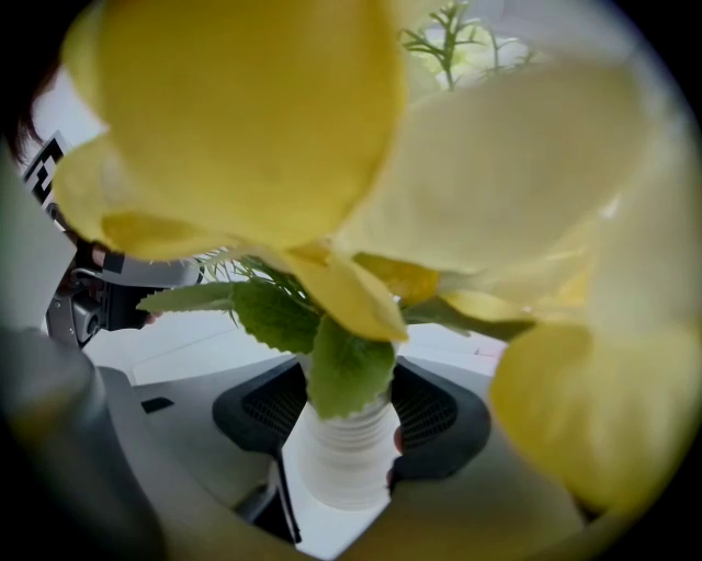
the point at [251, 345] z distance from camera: 16.3 in
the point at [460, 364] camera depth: 16.2 in
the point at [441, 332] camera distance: 19.2 in
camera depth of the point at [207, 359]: 12.2 in
